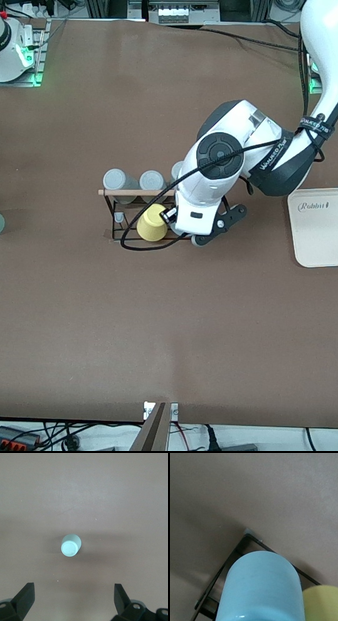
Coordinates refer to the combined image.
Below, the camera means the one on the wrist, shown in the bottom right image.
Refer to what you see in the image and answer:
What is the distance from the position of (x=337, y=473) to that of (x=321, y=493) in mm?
31

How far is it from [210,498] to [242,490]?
4.1 centimetres

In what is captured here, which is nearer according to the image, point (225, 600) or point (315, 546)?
point (225, 600)

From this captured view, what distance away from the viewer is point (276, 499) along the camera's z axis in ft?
0.963

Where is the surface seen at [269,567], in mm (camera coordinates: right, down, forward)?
(12, 23, 173)

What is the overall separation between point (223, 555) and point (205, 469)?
0.111 metres

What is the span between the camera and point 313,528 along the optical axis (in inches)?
11.81

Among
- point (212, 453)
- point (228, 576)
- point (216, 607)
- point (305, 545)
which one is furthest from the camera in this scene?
point (216, 607)

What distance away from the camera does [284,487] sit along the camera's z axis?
290mm

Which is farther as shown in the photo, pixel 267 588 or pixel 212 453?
pixel 212 453

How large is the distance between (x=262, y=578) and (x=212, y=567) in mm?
175

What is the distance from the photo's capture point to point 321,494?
0.949 ft

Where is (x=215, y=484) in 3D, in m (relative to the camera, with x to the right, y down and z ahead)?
(-0.047, -0.065, 0.294)

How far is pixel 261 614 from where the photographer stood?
4.93 inches

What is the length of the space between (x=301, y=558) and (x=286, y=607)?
184 mm

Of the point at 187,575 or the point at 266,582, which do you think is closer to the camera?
the point at 266,582

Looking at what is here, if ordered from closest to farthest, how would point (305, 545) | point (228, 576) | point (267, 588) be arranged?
point (267, 588)
point (228, 576)
point (305, 545)

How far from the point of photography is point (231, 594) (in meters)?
0.151

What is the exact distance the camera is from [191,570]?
0.323 metres

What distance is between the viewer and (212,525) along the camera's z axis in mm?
306

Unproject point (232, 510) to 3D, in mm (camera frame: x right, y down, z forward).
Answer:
(-27, -33, 301)

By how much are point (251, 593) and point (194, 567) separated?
198 millimetres

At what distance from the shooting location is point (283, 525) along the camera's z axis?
0.988ft
